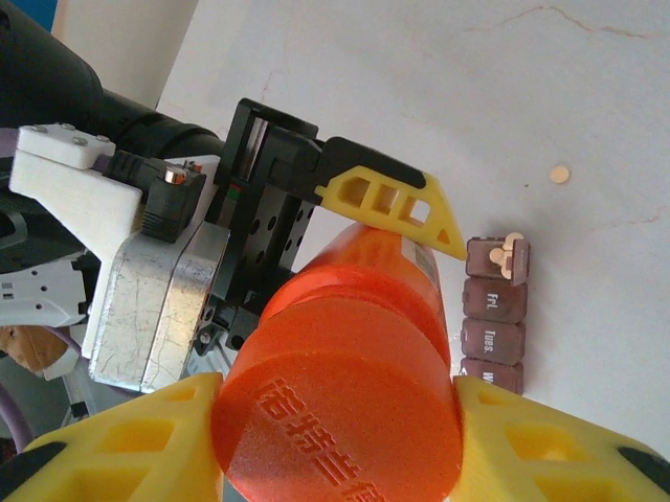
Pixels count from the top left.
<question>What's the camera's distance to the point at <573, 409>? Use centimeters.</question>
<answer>26.9 cm</answer>
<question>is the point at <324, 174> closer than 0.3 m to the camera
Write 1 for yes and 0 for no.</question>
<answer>1</answer>
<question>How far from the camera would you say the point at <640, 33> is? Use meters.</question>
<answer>0.242 m</answer>
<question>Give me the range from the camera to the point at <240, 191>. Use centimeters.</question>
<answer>15.3 cm</answer>
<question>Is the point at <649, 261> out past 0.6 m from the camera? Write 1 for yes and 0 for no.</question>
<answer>0</answer>
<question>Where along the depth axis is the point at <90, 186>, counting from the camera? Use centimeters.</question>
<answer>9.8 cm</answer>
